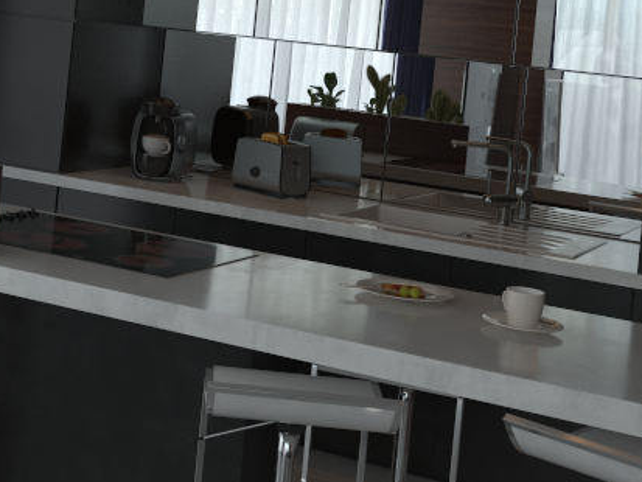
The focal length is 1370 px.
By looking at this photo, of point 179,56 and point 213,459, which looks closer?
point 213,459

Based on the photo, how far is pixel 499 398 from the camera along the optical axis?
2788 mm

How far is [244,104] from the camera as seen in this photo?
5404 millimetres

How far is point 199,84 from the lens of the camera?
547 cm

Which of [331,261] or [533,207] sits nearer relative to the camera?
[331,261]

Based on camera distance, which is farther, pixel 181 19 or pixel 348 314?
pixel 181 19

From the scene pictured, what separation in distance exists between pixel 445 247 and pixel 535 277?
285 millimetres

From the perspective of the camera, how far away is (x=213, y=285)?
330 cm

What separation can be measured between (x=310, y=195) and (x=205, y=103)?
0.63 metres

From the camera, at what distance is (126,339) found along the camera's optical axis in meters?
3.35

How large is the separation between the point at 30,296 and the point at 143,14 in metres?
2.34

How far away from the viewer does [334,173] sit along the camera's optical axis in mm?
5282

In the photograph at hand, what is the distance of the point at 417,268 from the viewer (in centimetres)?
448

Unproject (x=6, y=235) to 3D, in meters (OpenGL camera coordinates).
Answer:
(-0.83, 0.01, -3.61)

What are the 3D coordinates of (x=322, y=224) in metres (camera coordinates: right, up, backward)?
(0.00, 0.06, -4.56)

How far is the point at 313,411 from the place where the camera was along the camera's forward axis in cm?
270

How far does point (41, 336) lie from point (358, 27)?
2.01m

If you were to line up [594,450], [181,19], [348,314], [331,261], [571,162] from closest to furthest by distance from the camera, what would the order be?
1. [594,450]
2. [348,314]
3. [331,261]
4. [571,162]
5. [181,19]

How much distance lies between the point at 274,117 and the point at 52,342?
2107mm

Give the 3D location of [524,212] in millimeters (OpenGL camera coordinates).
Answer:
(720, 109, -5013)

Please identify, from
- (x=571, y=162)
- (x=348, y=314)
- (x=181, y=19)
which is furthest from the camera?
(x=181, y=19)

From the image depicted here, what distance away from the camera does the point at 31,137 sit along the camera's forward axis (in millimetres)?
5012

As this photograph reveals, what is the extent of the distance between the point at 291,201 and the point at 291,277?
144 centimetres
